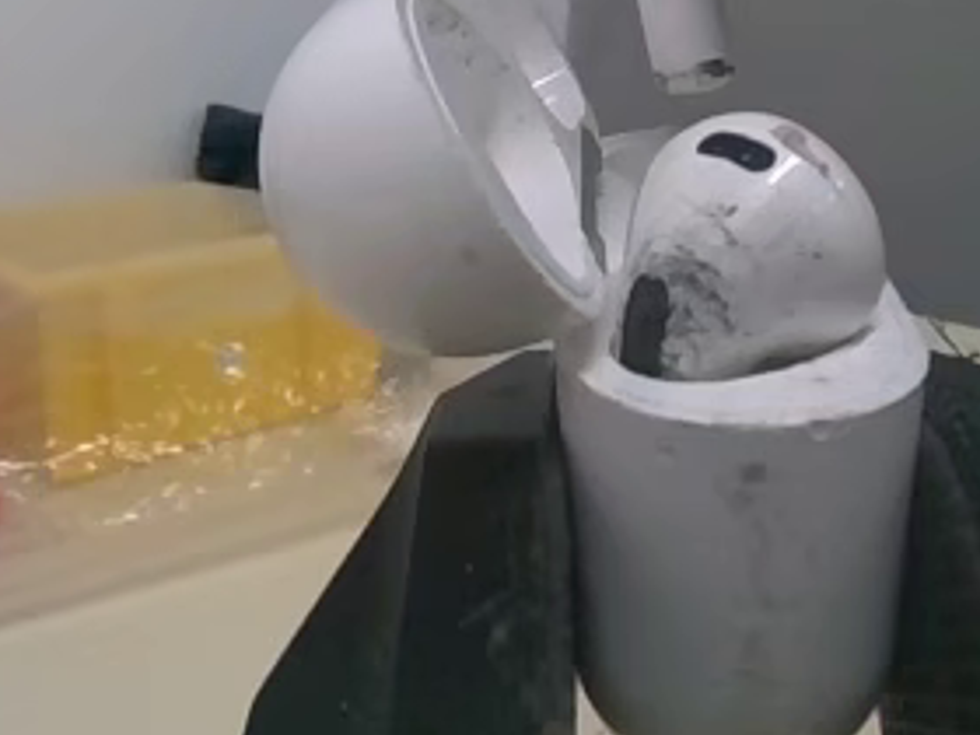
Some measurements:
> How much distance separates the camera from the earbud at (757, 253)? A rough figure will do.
7 cm
